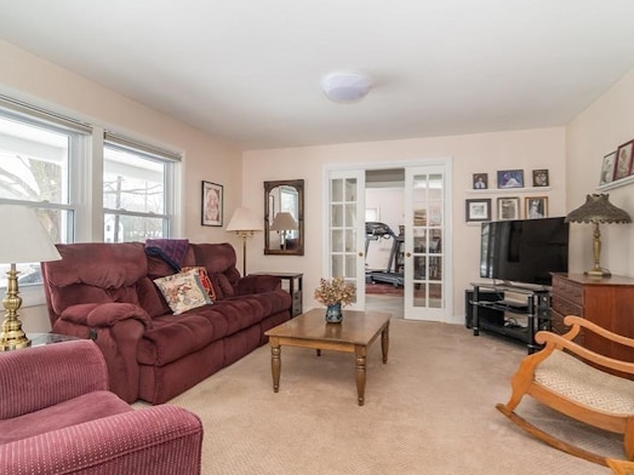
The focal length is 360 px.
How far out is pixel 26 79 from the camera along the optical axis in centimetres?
258

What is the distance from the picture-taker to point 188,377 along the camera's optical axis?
8.19 feet

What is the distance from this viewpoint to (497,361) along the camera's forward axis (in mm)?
3099

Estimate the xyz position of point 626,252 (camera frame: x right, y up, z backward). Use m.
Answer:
(2.45, -0.12, -2.86)

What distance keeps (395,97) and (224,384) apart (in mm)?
2810

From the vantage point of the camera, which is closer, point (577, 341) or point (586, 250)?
point (577, 341)

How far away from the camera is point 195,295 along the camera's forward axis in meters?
3.25

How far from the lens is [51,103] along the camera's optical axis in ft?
8.94

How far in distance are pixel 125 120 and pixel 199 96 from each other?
723 mm

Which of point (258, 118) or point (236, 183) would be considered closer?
point (258, 118)

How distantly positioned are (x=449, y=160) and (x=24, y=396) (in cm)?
448

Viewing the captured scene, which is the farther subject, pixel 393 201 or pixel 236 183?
pixel 393 201

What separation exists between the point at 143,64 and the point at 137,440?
8.98 ft

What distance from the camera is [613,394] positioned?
5.88 feet

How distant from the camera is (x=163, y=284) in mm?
3170

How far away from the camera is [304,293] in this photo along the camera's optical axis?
16.8 feet

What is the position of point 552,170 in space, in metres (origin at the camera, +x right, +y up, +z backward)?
(2.70, 0.77, -4.17)

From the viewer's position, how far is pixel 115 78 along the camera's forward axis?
9.75ft

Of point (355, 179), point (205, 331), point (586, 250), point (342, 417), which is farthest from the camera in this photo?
point (355, 179)

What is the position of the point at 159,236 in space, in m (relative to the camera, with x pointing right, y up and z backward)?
(-1.73, 0.00, -3.98)

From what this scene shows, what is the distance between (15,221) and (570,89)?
4.04 metres

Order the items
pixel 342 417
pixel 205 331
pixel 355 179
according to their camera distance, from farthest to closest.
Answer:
1. pixel 355 179
2. pixel 205 331
3. pixel 342 417

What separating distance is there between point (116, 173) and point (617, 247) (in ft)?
14.6
